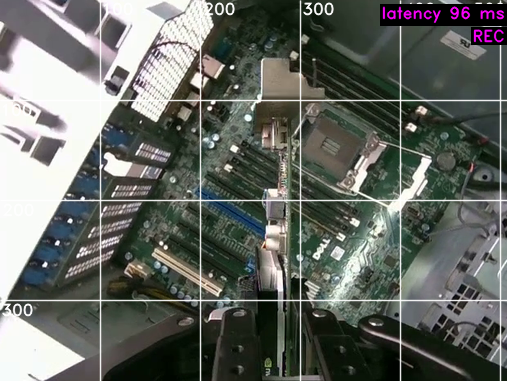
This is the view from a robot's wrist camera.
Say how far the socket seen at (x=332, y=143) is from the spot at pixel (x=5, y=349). Approximately 33.0 centimeters
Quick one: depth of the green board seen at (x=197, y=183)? Approximately 35.8 centimeters
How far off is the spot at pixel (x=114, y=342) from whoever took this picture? Approximately 24.8 centimeters
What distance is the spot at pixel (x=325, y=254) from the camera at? Approximately 35.3 centimeters
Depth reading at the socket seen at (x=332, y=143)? Approximately 35.1 centimeters
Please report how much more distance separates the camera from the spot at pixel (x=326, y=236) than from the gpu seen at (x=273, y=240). Approximately 20.1 centimeters
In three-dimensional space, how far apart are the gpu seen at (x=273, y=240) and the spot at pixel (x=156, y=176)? Approximately 22.7 centimeters
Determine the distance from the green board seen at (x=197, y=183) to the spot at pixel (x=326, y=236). Approximately 15.4 centimeters
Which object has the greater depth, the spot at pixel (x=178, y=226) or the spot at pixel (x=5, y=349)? The spot at pixel (x=178, y=226)
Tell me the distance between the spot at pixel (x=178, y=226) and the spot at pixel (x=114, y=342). Approximately 13.4 centimeters
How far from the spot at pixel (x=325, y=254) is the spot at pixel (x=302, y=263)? Approximately 2.7 centimeters
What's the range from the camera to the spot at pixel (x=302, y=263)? Approximately 35.4 centimeters
